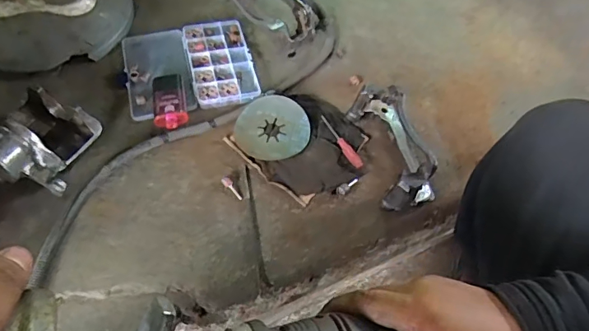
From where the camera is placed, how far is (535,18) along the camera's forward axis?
35.04 inches

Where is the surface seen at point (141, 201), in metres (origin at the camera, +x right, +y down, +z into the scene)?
(-0.205, 0.048, 0.619)

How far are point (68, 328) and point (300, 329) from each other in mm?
375

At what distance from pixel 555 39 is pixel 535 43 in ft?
0.154

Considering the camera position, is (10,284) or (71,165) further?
(71,165)

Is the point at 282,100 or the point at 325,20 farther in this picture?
the point at 325,20

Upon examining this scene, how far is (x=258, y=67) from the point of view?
0.769 metres

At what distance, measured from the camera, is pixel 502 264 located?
1.417ft

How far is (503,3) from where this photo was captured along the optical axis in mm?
897

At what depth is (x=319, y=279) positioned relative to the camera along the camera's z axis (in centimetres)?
60.3

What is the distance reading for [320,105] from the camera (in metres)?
0.734

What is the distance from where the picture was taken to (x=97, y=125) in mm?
645

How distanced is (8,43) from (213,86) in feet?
1.052

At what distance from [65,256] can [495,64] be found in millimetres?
733

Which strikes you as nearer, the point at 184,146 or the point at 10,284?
the point at 10,284

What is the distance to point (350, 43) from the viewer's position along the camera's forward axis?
829 mm

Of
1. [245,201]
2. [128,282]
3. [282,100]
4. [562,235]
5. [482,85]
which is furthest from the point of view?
[482,85]

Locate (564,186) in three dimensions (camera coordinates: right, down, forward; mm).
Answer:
(234, 18, 402)

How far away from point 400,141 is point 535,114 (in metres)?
0.255

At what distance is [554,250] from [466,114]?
0.388 metres

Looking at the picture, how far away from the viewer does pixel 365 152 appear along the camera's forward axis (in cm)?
68.8

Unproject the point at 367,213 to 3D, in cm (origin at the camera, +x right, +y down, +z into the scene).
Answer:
(9.9, 6.6, 63.2)

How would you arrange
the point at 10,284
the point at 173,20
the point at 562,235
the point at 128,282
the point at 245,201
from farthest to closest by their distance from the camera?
the point at 173,20
the point at 245,201
the point at 128,282
the point at 562,235
the point at 10,284
